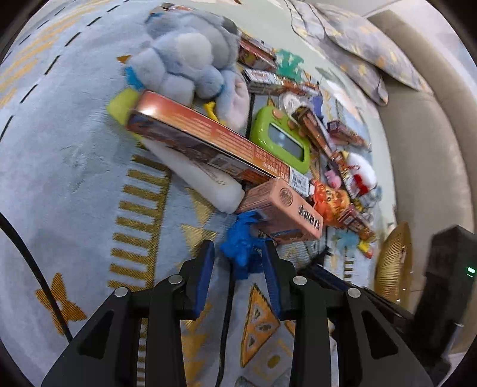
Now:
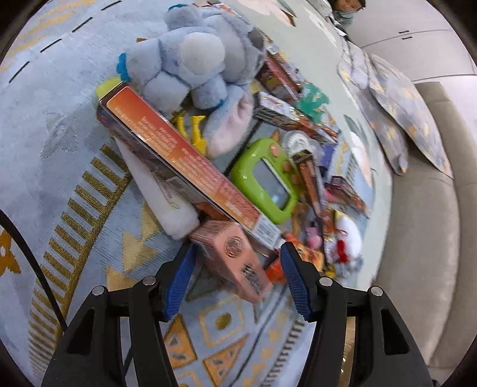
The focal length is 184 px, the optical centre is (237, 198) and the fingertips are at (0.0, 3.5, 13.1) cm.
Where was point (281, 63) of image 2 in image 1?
[250, 40]
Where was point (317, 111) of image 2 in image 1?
[296, 72]
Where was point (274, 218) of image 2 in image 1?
[299, 170]
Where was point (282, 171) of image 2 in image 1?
[289, 129]
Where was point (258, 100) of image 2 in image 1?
[247, 77]
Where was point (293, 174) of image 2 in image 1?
[298, 129]
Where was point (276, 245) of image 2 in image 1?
[309, 192]
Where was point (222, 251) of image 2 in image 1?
[280, 204]
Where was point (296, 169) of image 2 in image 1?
[298, 124]
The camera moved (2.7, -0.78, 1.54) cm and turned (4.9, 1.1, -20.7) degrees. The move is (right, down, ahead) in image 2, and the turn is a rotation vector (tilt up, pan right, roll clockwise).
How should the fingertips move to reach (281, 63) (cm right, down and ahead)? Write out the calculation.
Same point in image 1: (250, 40)
Lens distortion: too large to triangulate
Depth by eye ≈ 16.1 cm
Right of the camera ≈ 5.0 cm
Down from the camera ≈ -15.2 cm
Offset = (right, down, depth) - fingertips = (5.0, -15.2, 16.1) - (0.0, 3.5, 13.1) = (5.0, -18.7, 3.0) cm
Between the fingers? no
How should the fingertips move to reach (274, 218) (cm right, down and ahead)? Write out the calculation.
Same point in image 1: (299, 170)
Lens distortion: too large to triangulate
Depth by eye ≈ 15.1 cm
Right of the camera = (x - centre x) * depth / focal length = (274 - 237) * 15.1 / 184 = 3.0 cm
Down from the camera = (y - centre y) * depth / focal length = (218 - 198) * 15.1 / 184 = 1.6 cm
Offset = (right, down, depth) - fingertips = (3.0, 1.6, 15.1) - (0.0, 3.5, 13.1) = (3.0, -1.9, 2.0) cm
Between the fingers? no
